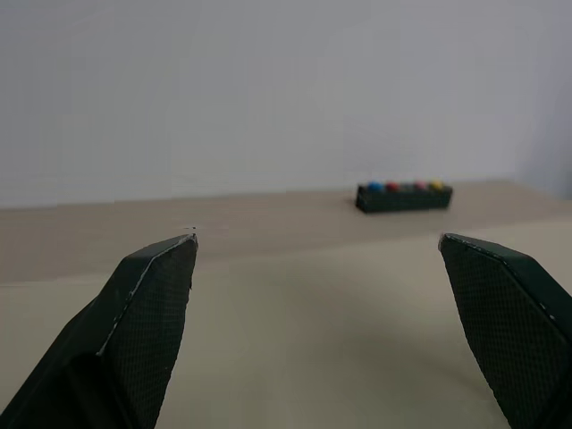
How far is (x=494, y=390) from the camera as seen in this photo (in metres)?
0.076

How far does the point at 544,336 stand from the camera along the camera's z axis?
0.200 feet

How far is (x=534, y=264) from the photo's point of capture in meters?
0.072

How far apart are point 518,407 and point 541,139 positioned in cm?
104.0

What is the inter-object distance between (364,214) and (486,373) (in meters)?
0.532

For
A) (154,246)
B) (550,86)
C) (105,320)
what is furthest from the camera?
(550,86)

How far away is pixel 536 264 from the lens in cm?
7.2

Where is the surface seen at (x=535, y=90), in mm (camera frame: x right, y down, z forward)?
(584, -295, 814)

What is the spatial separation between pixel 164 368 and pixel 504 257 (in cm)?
7.7

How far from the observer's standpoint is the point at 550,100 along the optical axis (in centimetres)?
83.9

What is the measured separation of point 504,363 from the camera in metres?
0.072

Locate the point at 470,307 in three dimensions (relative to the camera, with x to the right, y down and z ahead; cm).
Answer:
(4.5, 2.3, 8.6)

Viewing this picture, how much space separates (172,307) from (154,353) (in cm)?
1.3

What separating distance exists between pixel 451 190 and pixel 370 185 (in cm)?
17.4

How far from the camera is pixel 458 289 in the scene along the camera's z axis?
3.62 inches

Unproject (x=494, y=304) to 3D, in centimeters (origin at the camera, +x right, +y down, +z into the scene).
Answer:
(4.5, 1.9, 7.5)

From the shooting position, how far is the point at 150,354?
6.9 centimetres

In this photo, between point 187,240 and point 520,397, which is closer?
point 520,397

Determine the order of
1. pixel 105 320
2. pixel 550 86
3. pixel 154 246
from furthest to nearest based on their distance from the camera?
pixel 550 86 → pixel 154 246 → pixel 105 320

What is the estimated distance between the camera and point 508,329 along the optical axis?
7.0 cm

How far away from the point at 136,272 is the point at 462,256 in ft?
0.252

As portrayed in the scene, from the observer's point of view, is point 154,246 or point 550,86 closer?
point 154,246

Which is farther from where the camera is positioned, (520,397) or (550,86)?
(550,86)
